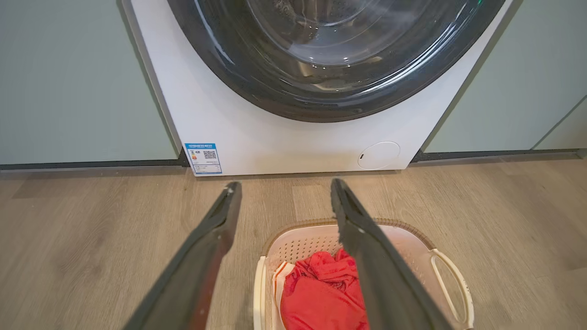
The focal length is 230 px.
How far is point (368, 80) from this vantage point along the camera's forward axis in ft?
1.337

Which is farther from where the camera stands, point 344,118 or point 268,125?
point 268,125

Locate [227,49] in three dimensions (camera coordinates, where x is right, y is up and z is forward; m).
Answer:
(-0.101, 0.169, 0.347)

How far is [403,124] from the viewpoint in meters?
0.528

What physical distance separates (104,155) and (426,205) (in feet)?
2.739

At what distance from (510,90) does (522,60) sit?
7.8 centimetres

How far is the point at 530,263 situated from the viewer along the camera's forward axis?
0.519 meters

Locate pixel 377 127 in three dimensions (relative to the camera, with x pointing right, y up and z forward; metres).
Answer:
(0.198, 0.072, 0.523)

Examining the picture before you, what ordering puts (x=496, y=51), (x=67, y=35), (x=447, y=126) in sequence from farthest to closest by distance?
(x=447, y=126), (x=496, y=51), (x=67, y=35)

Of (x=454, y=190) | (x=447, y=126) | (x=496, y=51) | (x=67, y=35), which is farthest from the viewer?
(x=454, y=190)

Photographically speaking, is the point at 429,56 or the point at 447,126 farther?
the point at 447,126

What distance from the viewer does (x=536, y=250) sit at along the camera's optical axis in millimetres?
544

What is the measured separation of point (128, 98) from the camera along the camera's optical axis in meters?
0.416

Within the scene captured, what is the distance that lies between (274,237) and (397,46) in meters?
0.383

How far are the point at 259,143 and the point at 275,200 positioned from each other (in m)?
0.164

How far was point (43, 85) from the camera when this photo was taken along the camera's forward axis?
37.6 cm

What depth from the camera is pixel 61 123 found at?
440mm

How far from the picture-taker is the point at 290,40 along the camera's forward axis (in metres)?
0.375

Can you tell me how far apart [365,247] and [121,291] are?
554 millimetres

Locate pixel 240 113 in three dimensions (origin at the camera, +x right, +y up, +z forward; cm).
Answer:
(-10.6, 9.1, 45.5)

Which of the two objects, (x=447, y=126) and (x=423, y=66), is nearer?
(x=423, y=66)

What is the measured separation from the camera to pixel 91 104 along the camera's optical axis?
417mm

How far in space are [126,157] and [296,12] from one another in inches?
19.64
